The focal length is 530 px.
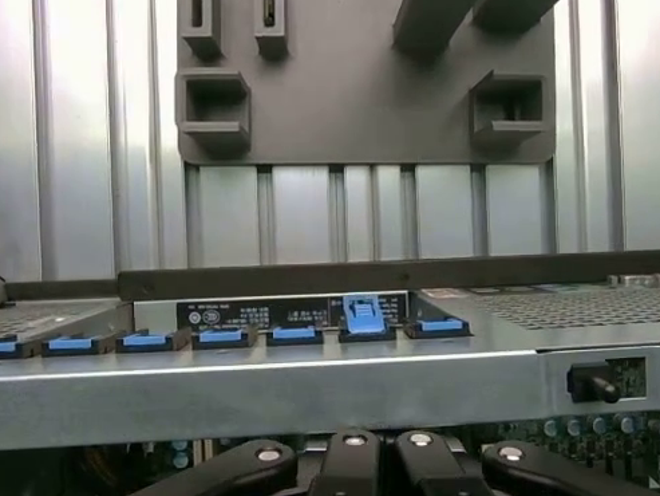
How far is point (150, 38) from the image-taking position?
0.957 feet

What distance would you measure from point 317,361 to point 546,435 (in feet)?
0.660

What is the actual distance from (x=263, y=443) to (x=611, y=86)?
0.288 meters

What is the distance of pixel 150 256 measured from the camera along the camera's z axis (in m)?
0.291

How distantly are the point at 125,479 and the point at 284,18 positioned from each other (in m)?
0.222

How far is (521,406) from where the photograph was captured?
125 mm

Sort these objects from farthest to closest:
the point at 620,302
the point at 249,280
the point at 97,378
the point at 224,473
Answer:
1. the point at 249,280
2. the point at 620,302
3. the point at 97,378
4. the point at 224,473

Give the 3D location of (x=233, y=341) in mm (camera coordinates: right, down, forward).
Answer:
(-26, 25, 144)

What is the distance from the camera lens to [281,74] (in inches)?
11.28

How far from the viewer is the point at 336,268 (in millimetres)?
277

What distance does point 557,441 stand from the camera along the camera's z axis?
0.897 feet

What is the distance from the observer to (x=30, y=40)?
29.0cm

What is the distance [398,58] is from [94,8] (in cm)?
17.0

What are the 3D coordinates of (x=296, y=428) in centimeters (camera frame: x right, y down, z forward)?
(-0.8, 4.2, 12.4)

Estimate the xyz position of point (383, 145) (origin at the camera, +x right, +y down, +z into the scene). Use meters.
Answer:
(0.030, -0.057, 0.290)

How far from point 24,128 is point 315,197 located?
0.537ft

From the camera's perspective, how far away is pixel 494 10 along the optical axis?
272 millimetres

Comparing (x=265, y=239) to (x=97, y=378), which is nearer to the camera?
(x=97, y=378)

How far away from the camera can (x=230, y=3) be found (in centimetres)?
28.5

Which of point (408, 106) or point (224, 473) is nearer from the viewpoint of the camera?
point (224, 473)

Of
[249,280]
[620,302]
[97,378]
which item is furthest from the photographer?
[249,280]

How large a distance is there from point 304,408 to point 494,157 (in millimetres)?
213

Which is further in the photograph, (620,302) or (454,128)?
(454,128)
